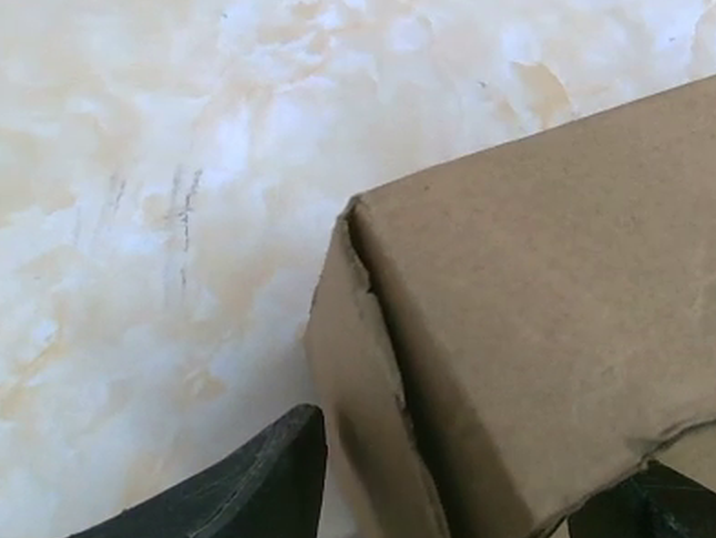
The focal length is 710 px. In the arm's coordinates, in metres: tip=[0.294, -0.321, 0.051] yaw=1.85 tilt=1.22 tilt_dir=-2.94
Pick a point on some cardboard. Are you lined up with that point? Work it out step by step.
Cardboard: at (554, 301)
Where the gripper would land, going straight down: (440, 421)
Gap right in the picture ≈ 0.005 m
Gap up in the picture ≈ 0.003 m
Picture right, in the arm's axes = (cos(yaw), sin(yaw)) = (cos(1.85), sin(1.85)) = (-0.276, 0.961)
Picture up, in the arm's axes = (-sin(yaw), cos(yaw)) = (-0.961, -0.276)
Move = gap right × picture right + gap up × picture up = 0.005 × (-0.276, 0.961) + 0.003 × (-0.961, -0.276) = (-0.004, 0.004) m
New position = tip + move = (0.294, -0.321) + (-0.004, 0.004) = (0.290, -0.317) m
Length of the move = √((-0.004)² + 0.004²) = 0.006 m
Lined up (within 0.02 m)? 0.006 < 0.02, so yes
